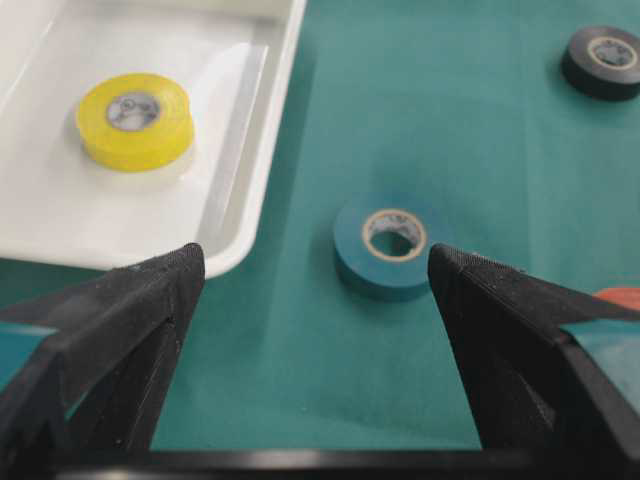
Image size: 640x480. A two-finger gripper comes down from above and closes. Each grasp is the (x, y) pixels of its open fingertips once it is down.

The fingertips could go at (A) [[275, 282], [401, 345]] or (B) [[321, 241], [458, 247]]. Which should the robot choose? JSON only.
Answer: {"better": "B", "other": "misses"}

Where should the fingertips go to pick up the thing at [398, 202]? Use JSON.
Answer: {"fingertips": [[317, 230], [461, 266]]}

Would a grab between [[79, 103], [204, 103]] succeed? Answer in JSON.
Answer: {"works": true}

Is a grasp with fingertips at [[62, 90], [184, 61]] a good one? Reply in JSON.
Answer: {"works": false, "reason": "misses"}

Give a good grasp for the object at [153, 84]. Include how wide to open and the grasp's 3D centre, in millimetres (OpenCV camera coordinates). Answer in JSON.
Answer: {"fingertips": [[71, 143], [203, 116]], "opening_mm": 90, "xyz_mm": [-118, -72, 435]}

